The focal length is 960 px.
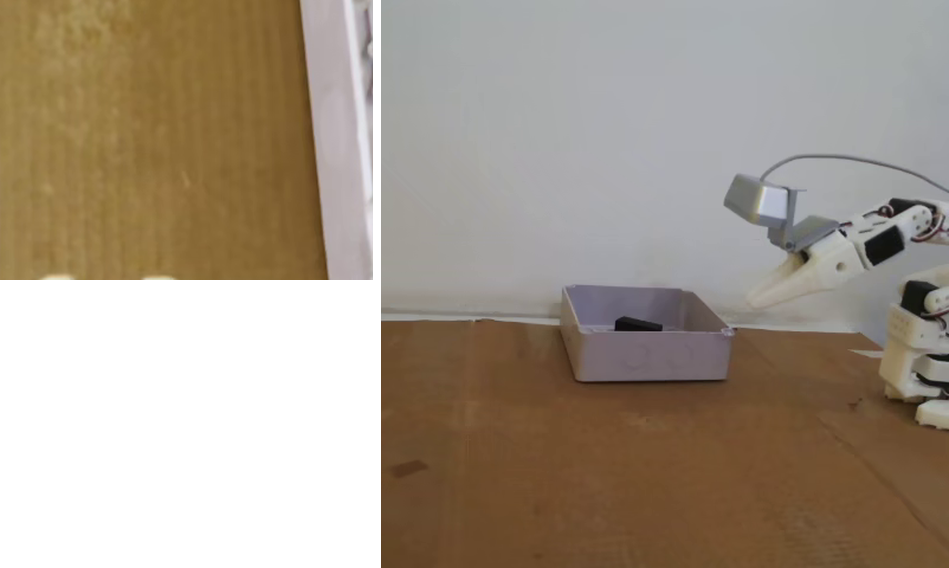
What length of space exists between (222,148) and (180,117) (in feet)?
0.04

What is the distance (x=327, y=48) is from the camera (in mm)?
209

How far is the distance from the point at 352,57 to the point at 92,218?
0.08m

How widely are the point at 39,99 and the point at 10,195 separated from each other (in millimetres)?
26

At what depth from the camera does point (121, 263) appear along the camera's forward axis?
0.746ft

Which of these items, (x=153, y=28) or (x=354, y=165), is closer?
(x=354, y=165)

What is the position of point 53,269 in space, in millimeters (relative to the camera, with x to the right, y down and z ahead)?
(-32, 31, 229)

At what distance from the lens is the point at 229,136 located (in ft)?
0.78

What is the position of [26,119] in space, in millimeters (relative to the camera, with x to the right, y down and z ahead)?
(-41, -5, 244)

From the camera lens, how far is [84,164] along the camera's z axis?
0.24 meters

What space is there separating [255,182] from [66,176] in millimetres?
47

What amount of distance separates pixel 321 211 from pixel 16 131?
3.10 inches

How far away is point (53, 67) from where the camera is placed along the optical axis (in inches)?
9.81

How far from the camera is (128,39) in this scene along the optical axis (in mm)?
251

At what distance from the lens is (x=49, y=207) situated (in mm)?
235

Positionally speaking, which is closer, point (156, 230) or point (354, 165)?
point (354, 165)

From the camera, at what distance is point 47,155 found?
24.0 cm

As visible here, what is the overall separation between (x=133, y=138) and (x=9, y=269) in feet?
0.14

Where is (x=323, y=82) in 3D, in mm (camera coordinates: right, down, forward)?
(31, -13, 216)

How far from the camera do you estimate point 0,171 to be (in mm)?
240
